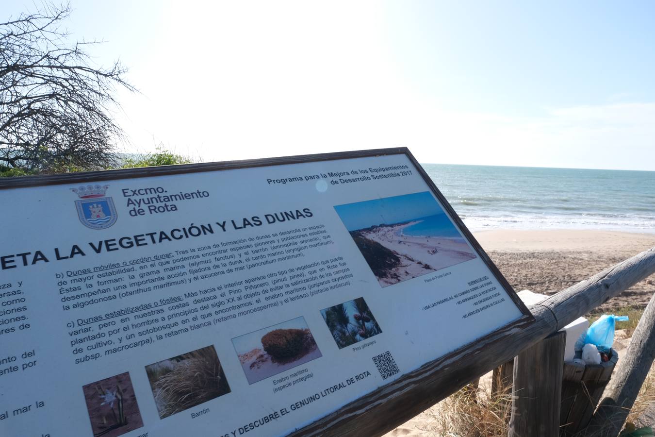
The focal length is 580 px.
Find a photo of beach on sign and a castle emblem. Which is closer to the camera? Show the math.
Photo of beach on sign: pixel (404, 236), depth: about 135.4 cm
Castle emblem: pixel (95, 207), depth: about 106.3 cm
Comparison: 106.3 < 135.4
Closer: castle emblem
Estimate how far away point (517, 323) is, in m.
1.36
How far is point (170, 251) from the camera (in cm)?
107.0
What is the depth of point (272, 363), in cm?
102.4
